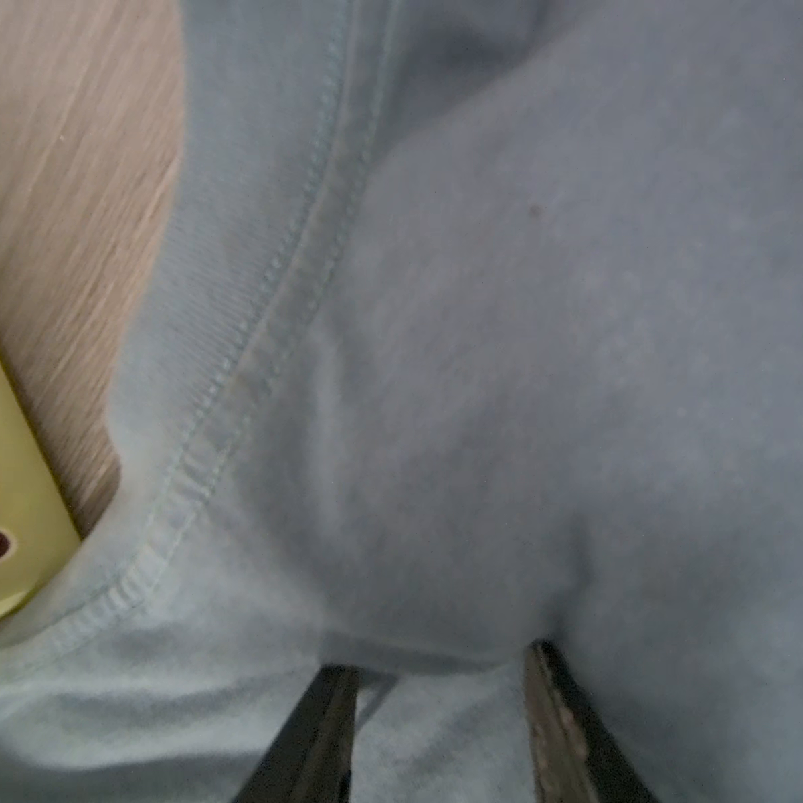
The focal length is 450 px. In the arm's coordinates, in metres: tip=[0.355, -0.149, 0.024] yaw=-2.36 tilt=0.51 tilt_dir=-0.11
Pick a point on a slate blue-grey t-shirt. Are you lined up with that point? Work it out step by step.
Slate blue-grey t-shirt: pixel (664, 348)
Where the gripper would land: (448, 654)
Gap right in the picture: about 0.041 m
Gap up in the picture: about 0.061 m
Picture right, in the arm's axes = (cos(yaw), sin(yaw)) = (cos(-2.36), sin(-2.36)) = (-0.710, -0.704)
Picture up, in the arm's axes = (-sin(yaw), cos(yaw)) = (0.704, -0.710)
Move = gap right * picture right + gap up * picture up = 0.041 * (-0.710, -0.704) + 0.061 * (0.704, -0.710) = (0.014, -0.072) m
New position = tip + move = (0.355, -0.149) + (0.014, -0.072) = (0.369, -0.221) m
Length of the move = sqrt(0.014^2 + (-0.072)^2) = 0.073 m
Lined up (within 0.02 m)? 0.073 >= 0.02, so no
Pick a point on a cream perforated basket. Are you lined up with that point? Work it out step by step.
Cream perforated basket: pixel (11, 458)
Where the gripper would land: (448, 654)
Gap right in the picture: about -0.130 m
Gap up in the picture: about 0.033 m
Picture right, in the arm's axes = (cos(yaw), sin(yaw)) = (cos(-2.36), sin(-2.36)) = (-0.710, -0.704)
Picture up, in the arm's axes = (-sin(yaw), cos(yaw)) = (0.704, -0.710)
Move = gap right * picture right + gap up * picture up = -0.130 * (-0.710, -0.704) + 0.033 * (0.704, -0.710) = (0.116, 0.068) m
New position = tip + move = (0.355, -0.149) + (0.116, 0.068) = (0.471, -0.081) m
Length of the move = sqrt(0.116^2 + 0.068^2) = 0.134 m
Lined up (within 0.02 m)? 0.134 >= 0.02, so no
